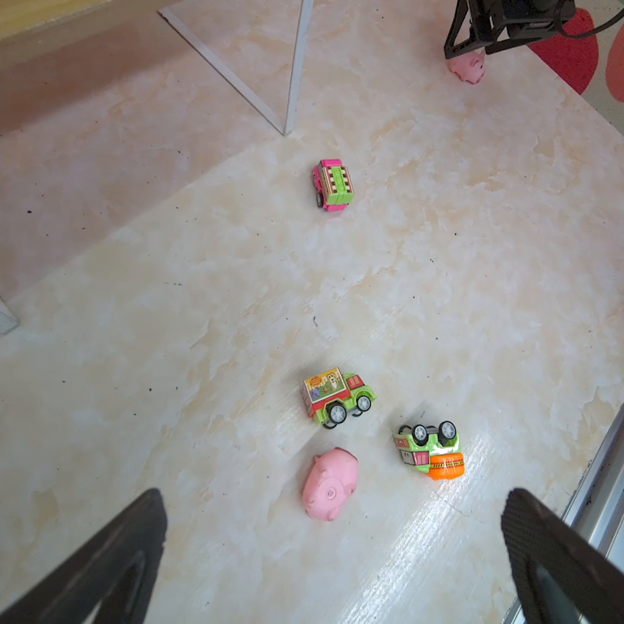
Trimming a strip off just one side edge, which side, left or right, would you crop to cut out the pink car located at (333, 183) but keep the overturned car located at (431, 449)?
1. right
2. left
2. left

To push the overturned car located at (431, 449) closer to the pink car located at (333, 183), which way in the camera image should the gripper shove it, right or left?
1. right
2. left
2. left

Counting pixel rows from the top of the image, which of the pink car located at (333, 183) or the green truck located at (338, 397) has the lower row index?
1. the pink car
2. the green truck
1. the pink car

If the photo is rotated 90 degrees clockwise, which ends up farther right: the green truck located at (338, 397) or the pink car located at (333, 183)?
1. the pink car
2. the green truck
1. the pink car

